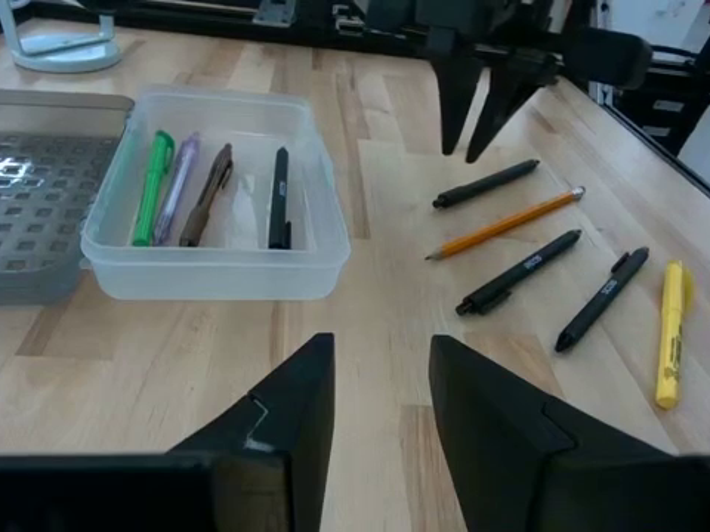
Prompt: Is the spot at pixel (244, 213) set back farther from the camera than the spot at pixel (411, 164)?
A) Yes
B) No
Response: B

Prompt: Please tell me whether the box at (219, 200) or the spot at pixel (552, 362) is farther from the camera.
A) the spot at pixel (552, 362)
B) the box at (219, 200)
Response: B

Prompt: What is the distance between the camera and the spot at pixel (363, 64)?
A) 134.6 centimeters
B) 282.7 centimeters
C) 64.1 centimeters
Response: C

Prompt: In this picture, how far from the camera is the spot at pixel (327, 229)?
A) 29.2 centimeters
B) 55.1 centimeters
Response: A

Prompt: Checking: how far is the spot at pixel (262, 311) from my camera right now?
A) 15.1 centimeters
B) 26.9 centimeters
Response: B

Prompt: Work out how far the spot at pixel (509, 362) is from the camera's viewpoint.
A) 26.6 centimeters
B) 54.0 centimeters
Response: A

